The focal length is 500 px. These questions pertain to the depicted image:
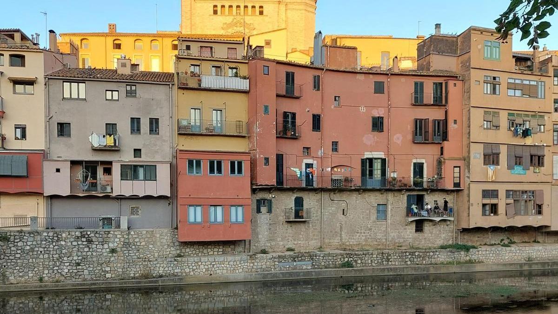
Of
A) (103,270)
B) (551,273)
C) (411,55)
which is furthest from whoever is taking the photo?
(411,55)

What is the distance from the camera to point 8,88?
30.3 meters

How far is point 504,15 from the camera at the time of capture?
20.7 feet

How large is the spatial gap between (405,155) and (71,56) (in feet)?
84.1

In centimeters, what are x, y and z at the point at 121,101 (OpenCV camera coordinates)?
(-997, -353, 3159)

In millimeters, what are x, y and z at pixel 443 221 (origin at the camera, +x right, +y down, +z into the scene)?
(11743, 4571, 35625)

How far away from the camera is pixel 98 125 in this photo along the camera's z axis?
31.2m

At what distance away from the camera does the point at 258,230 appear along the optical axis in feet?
106

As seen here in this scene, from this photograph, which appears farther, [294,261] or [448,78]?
[448,78]

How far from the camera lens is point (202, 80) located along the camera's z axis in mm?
32219

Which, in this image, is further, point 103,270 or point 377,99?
point 377,99

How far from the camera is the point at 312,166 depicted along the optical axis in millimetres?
34750

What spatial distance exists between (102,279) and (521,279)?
25389 millimetres

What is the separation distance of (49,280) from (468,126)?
1126 inches

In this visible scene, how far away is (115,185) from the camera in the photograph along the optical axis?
3044cm

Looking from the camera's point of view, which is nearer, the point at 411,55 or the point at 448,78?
the point at 448,78

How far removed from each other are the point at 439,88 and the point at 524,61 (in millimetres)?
8742

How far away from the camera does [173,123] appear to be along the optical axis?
3212cm

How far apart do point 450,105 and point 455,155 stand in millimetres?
3584

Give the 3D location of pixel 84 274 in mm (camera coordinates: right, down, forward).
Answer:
(-10736, 6480, 27656)

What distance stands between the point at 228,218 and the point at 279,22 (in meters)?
39.3

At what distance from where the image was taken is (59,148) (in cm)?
3077

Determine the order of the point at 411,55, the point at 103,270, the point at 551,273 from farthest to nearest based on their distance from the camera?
the point at 411,55, the point at 551,273, the point at 103,270
